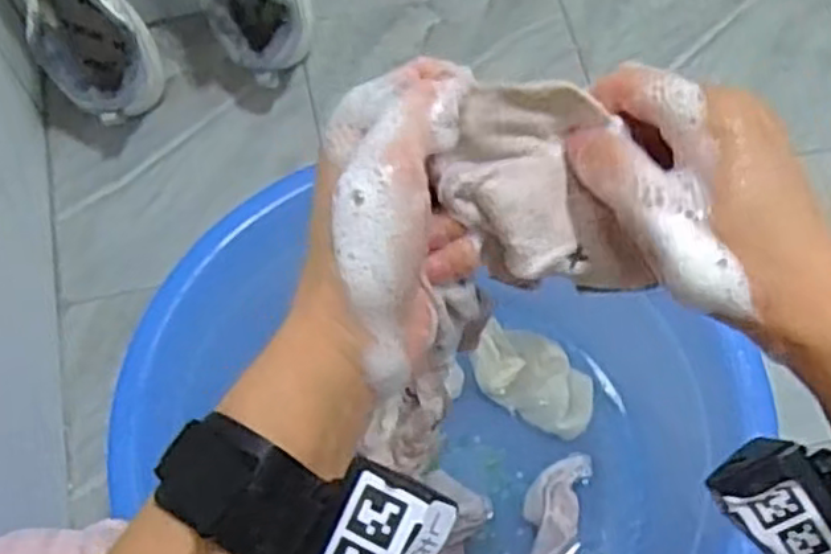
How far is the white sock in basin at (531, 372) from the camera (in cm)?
81.1
